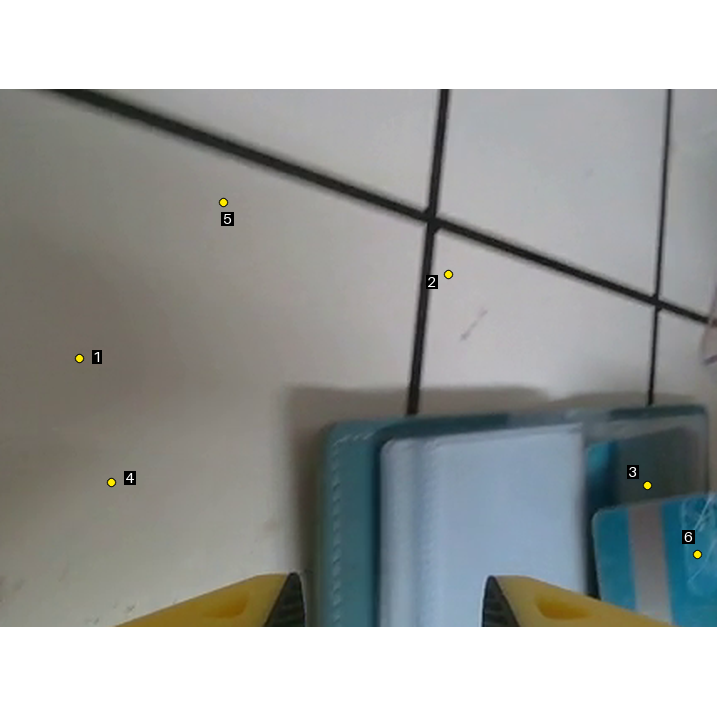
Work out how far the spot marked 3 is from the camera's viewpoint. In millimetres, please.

187

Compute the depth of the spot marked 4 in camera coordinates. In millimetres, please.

116

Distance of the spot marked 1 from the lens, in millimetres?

114

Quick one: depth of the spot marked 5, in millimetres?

129

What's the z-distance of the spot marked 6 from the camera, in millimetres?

162

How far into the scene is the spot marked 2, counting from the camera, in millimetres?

162

